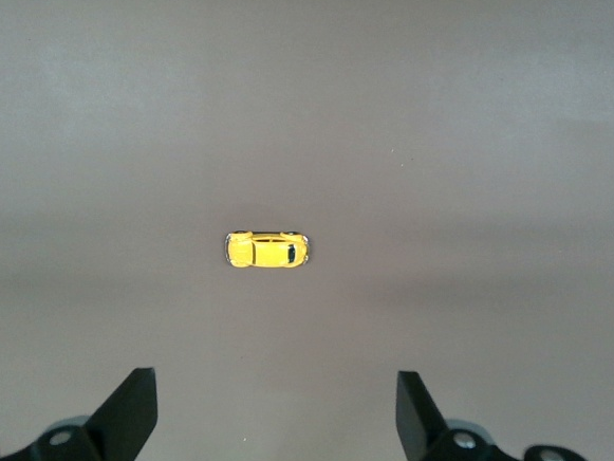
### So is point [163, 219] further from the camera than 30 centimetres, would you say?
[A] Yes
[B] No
[A] Yes

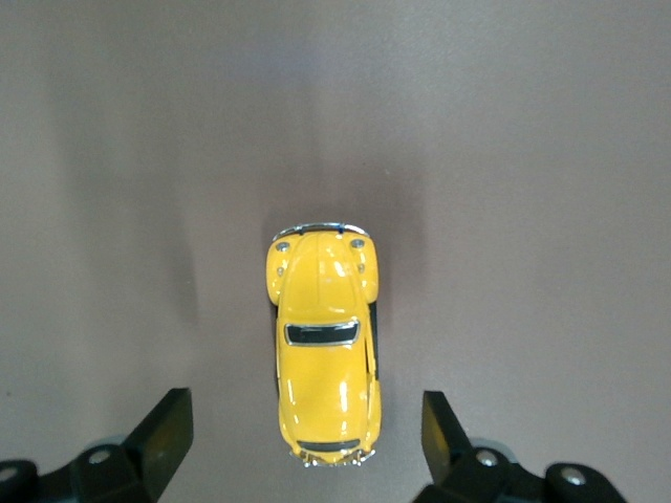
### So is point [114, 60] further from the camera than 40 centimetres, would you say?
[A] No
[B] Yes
[A] No

